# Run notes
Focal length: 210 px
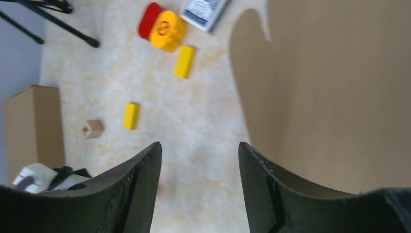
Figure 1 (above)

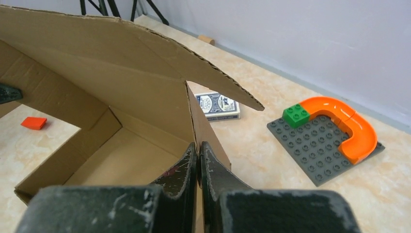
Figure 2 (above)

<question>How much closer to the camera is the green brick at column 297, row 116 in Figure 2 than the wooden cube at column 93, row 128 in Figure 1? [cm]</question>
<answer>8.5</answer>
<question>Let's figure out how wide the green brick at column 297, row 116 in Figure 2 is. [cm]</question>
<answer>3.8</answer>
